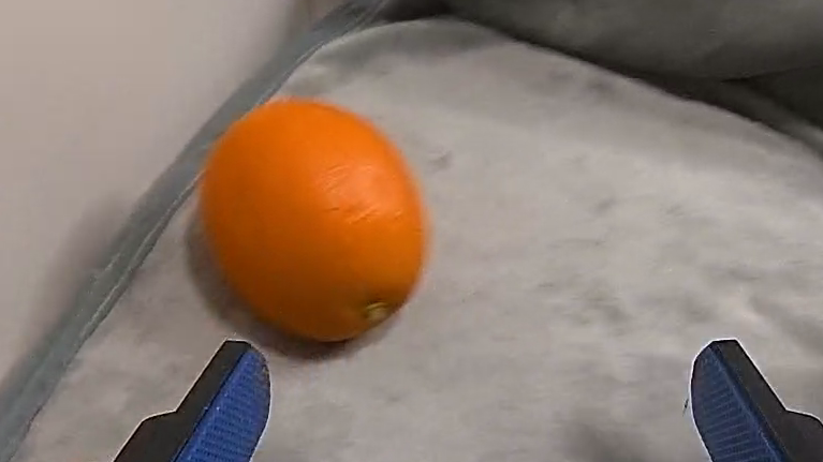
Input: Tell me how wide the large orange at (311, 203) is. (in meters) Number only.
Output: 0.060
